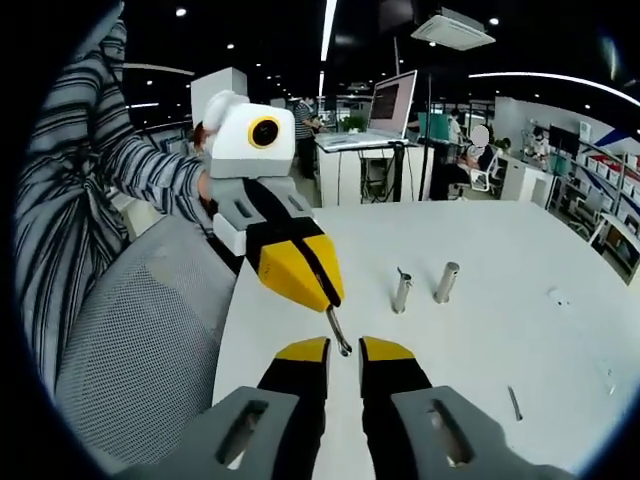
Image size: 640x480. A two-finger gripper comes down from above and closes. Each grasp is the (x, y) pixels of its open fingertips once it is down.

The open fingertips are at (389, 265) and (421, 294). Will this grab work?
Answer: No

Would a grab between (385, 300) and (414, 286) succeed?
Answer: Yes

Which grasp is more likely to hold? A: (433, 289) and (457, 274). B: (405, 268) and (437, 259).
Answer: A

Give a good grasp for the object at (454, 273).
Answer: [[434, 277], [459, 287]]

